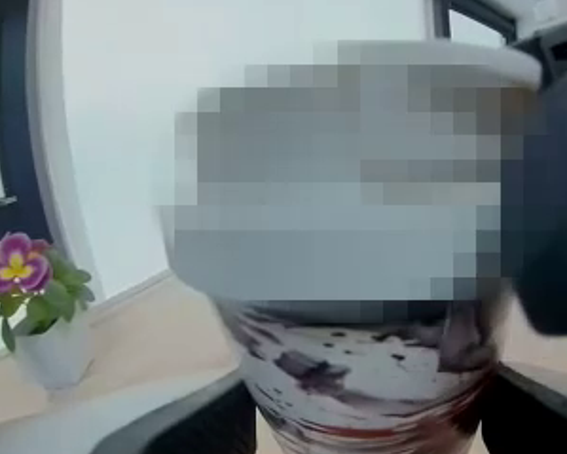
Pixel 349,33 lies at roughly 1015 millimetres from the camera.
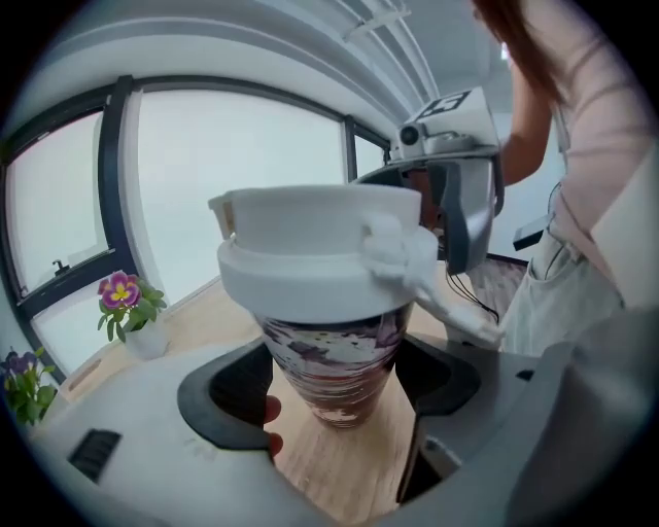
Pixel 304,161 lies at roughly 1026 millimetres from the camera.
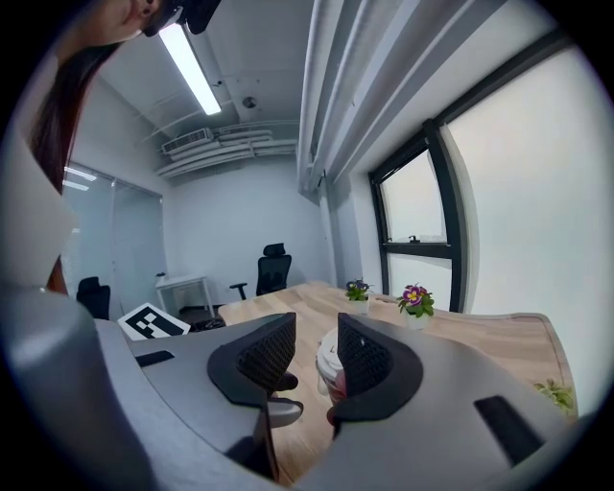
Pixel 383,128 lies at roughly 803 millimetres from the camera.
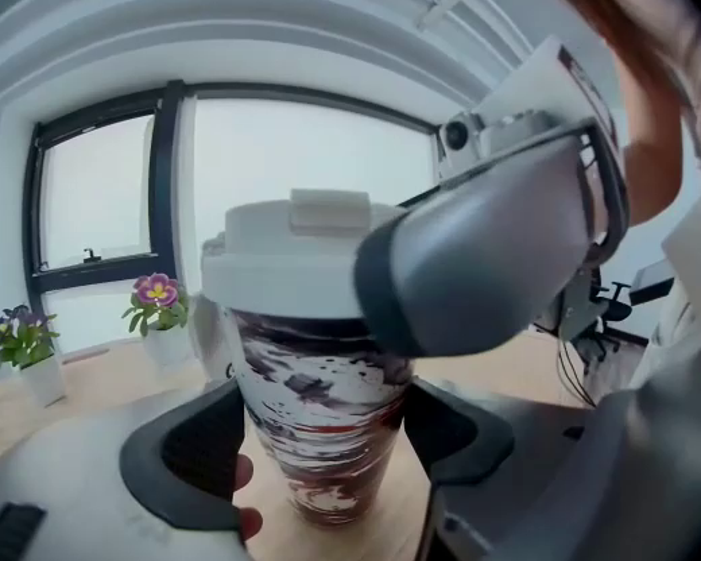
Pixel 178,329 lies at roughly 246 millimetres from the camera.
